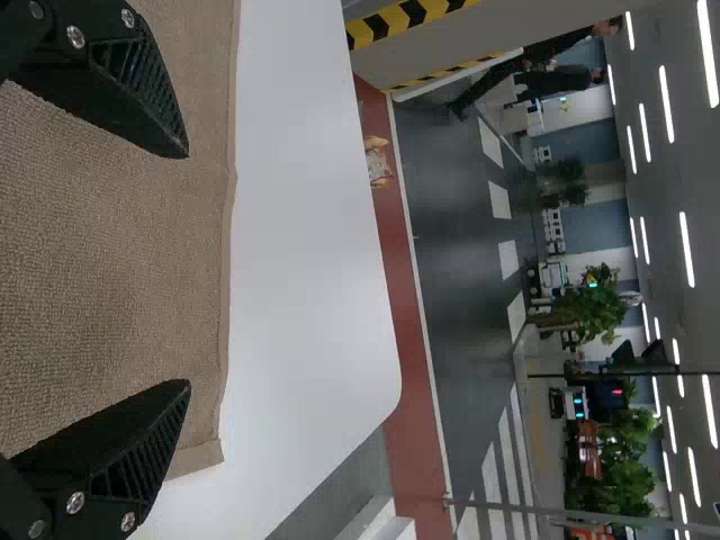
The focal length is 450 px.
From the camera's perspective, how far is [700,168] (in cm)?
605.1

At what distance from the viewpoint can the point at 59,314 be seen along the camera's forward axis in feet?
0.694

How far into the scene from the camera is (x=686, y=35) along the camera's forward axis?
5.812 m

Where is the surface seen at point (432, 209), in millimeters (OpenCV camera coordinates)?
(568, -487, 3748)

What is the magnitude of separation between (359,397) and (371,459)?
190.9 centimetres

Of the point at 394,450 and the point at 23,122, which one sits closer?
the point at 23,122

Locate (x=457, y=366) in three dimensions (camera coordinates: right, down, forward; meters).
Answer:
(0.788, 0.848, 3.791)

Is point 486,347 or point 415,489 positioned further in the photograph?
point 486,347

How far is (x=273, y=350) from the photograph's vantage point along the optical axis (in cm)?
36.0

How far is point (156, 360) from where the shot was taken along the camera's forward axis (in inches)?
10.04

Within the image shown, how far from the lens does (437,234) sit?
3.753 meters

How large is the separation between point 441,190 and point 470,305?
1.221 m

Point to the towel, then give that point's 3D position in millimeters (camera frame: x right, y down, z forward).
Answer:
(101, 259), at (-140, -4, 234)

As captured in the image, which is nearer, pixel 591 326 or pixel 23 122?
pixel 23 122

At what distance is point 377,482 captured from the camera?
87.10 inches

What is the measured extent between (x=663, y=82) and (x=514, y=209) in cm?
303.5

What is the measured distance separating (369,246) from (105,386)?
1.179 feet

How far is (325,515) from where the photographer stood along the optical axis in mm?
1776
